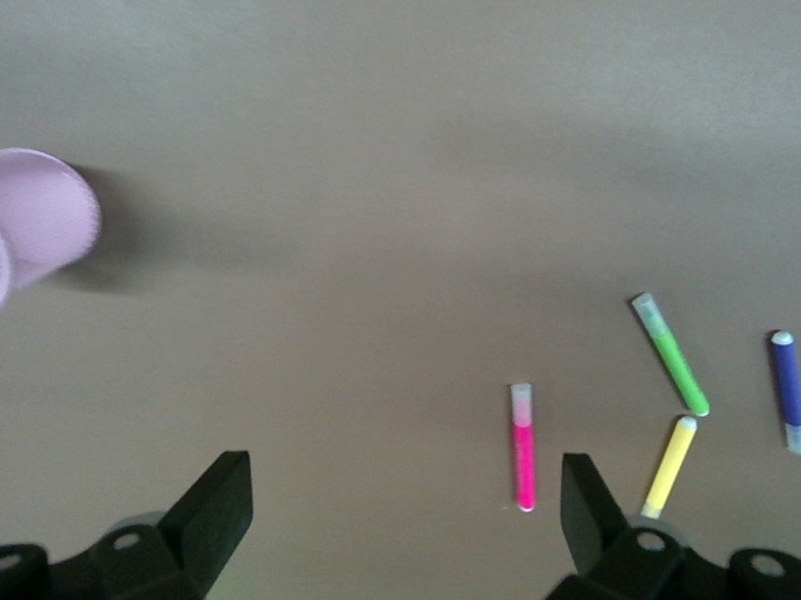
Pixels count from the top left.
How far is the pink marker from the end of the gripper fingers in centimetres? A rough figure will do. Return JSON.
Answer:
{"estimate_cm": 31}
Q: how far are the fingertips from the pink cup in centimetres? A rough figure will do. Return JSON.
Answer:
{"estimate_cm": 29}
